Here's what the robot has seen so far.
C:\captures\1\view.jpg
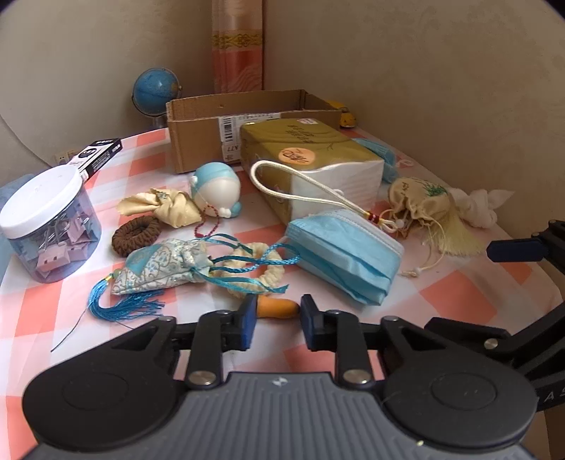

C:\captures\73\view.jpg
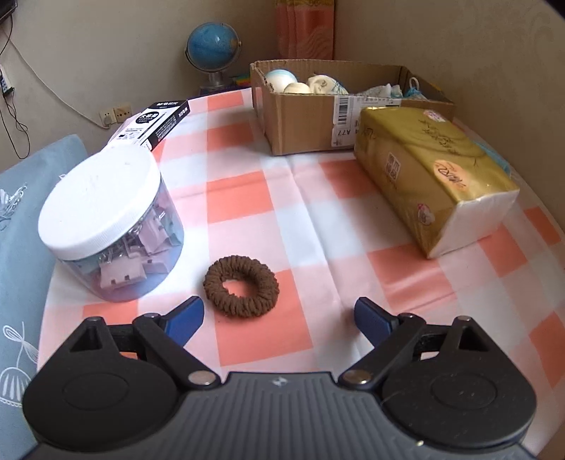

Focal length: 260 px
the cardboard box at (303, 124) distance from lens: 23 cm
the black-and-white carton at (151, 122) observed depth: 30 cm
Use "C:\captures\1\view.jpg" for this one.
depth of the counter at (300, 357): 14 cm
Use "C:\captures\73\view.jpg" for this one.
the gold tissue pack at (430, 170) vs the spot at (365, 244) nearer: the gold tissue pack at (430, 170)
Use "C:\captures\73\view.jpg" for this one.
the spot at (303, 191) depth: 23 cm
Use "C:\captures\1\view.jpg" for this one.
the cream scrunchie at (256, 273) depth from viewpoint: 18 cm
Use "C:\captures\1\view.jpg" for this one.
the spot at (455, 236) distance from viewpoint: 22 cm
